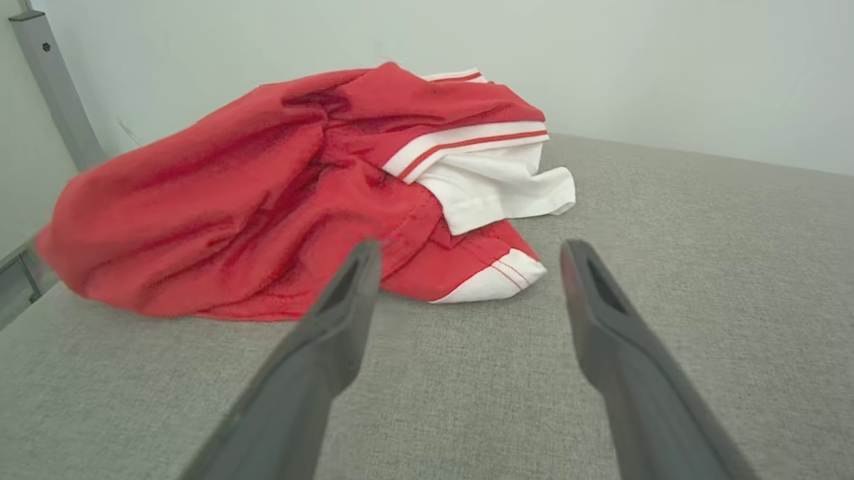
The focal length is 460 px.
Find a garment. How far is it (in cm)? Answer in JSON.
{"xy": [271, 190], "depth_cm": 22.4}
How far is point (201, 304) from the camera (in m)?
0.238
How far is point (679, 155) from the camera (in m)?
0.428
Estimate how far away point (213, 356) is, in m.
0.224
